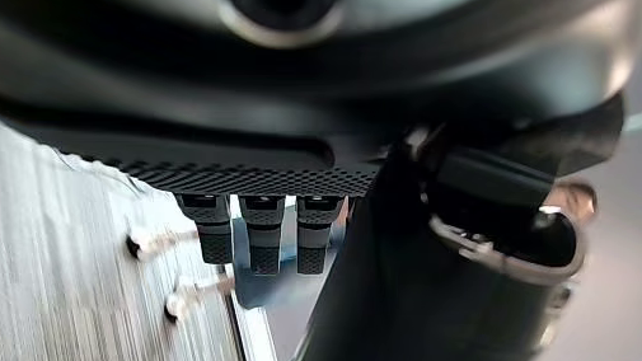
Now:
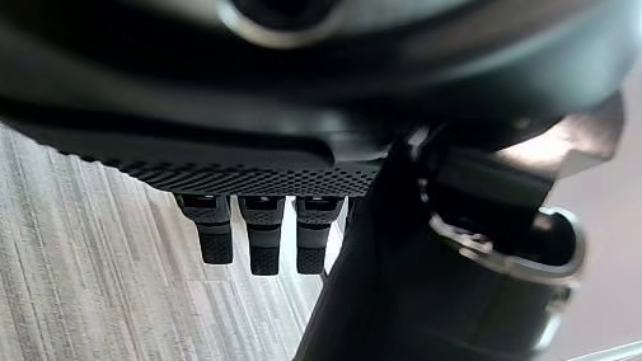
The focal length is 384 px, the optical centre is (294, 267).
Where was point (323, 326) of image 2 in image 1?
on the gripper
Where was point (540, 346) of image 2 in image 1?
on the gripper
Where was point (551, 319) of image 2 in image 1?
on the gripper
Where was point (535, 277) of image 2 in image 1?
on the gripper
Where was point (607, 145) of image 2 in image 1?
on the gripper
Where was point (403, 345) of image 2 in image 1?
on the gripper
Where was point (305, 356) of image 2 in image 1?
on the gripper
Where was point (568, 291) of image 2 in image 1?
on the gripper
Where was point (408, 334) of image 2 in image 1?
on the gripper
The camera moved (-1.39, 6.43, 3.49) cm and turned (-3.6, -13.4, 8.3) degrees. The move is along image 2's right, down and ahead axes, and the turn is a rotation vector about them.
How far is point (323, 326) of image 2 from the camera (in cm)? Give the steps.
Match in image 1: it moves with the camera, so can't triangulate
Depth ≈ 7.8 cm
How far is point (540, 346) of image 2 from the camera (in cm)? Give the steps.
Match in image 1: it moves with the camera, so can't triangulate
Depth ≈ 7.2 cm
